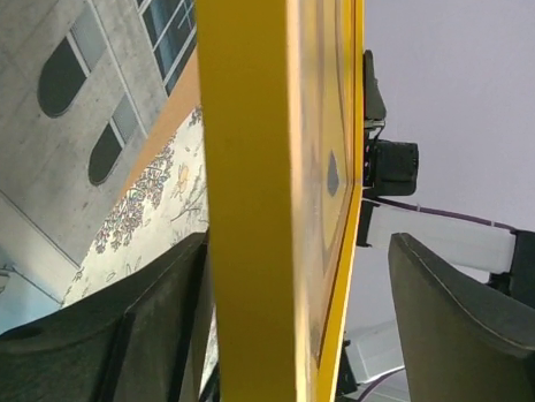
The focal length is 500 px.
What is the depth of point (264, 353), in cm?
9.2
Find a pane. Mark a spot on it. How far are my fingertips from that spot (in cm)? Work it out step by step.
Where the fingertips would meet: at (302, 237), depth ≈ 14.9 cm
Pane: at (89, 37), depth ≈ 13.5 cm
Ahead = object depth - fingertip depth = 13.5 - 14.9 = -1.4 cm
Right of the fingertips ≈ -5.8 cm
Down from the fingertips ≈ -5.6 cm
Total distance = √(ahead² + right² + down²) = √((-1.4)² + (-5.8)² + (-5.6)²) = 8.2 cm
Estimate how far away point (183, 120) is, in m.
0.223
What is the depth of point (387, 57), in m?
0.795
